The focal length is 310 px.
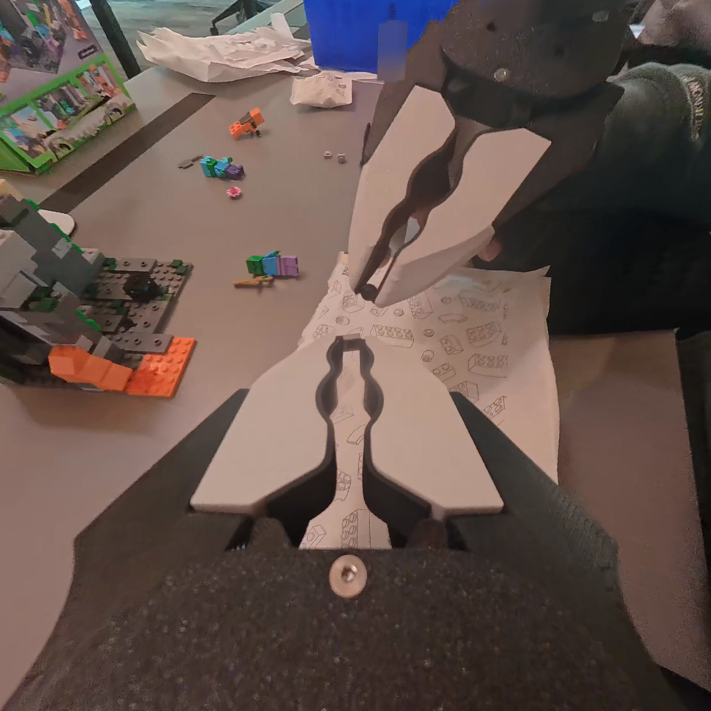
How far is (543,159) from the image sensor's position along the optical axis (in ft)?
0.415

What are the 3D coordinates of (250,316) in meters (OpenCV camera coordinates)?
(-0.085, -0.032, 0.250)

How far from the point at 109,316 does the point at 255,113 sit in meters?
0.309

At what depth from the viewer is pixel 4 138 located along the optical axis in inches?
13.48

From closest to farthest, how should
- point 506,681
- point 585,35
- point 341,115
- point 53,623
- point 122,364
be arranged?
point 506,681, point 585,35, point 53,623, point 122,364, point 341,115

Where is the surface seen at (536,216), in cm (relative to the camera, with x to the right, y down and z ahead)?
(14.0, -10.9, 24.6)

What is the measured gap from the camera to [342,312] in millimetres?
234

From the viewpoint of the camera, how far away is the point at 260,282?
26.9cm

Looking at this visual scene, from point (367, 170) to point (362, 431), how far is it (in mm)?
136

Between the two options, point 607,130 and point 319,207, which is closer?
point 607,130

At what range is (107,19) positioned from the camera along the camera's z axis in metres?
1.574

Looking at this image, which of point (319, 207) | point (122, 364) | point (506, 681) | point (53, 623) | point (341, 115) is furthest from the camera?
point (341, 115)

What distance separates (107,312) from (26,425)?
3.77 inches

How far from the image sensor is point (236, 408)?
0.086 metres

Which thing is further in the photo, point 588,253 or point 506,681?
point 588,253

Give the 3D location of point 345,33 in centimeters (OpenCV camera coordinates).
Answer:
(-1.7, -48.1, 47.3)

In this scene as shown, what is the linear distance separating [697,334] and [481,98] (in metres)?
0.223

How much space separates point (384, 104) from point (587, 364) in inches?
7.92

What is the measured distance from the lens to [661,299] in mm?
216

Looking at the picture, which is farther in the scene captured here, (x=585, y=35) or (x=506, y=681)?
(x=585, y=35)

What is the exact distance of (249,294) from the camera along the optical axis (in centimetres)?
26.2

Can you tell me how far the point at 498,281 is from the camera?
233 mm

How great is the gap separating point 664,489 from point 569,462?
48 millimetres
